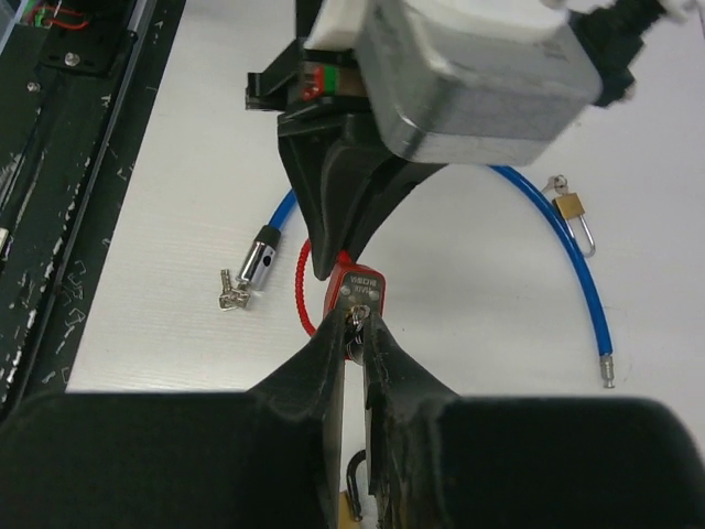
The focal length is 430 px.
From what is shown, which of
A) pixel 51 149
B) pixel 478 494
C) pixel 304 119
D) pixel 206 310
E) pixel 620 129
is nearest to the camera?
pixel 478 494

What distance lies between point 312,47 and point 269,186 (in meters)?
0.33

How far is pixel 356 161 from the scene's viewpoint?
0.508 feet

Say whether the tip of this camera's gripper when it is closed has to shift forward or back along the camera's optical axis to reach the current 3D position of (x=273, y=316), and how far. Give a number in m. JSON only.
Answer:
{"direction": "forward", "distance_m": 0.258}

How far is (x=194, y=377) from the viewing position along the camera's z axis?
381 mm

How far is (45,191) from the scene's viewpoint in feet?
1.37

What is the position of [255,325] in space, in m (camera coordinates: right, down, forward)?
(-0.095, 0.052, 0.402)

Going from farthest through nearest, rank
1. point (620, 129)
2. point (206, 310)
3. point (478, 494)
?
point (620, 129) → point (206, 310) → point (478, 494)

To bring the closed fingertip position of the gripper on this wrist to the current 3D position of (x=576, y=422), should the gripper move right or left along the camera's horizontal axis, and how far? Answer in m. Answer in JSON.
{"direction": "right", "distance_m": 0.018}

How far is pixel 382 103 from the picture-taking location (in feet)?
0.30

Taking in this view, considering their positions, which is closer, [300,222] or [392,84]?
[392,84]

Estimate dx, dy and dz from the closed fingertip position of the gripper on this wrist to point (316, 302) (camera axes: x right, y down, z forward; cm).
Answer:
(-3.8, 1.3, 26.7)

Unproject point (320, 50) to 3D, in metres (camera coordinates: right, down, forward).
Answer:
(-0.011, -0.065, 0.127)

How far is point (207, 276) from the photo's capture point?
411 mm

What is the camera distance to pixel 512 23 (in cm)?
7.9

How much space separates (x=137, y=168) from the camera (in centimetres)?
43.8

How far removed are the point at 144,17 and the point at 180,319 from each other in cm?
37.2

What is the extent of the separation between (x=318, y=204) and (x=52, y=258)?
0.32 m

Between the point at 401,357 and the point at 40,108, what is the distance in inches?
20.15

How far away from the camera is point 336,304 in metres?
0.15

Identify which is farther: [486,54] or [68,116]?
[68,116]

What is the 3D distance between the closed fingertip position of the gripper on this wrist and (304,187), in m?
0.09

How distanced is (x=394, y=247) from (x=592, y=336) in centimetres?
22.3

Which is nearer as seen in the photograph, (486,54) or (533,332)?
(486,54)

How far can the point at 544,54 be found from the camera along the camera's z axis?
0.08 meters

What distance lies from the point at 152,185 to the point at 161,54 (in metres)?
0.17

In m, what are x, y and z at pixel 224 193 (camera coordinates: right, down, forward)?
(-0.135, -0.078, 0.441)
